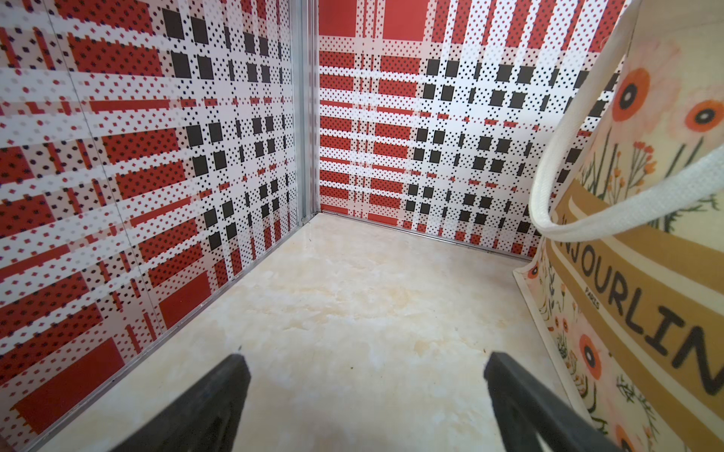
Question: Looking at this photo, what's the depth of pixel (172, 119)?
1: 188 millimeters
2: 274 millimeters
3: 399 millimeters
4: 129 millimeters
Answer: 2

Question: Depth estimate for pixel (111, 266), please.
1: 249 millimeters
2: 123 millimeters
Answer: 1

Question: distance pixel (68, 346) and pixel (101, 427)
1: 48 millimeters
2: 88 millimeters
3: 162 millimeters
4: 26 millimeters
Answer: 2

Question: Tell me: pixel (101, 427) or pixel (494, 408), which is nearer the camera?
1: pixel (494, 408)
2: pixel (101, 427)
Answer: 1

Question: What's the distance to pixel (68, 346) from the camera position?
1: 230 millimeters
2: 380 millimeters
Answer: 1

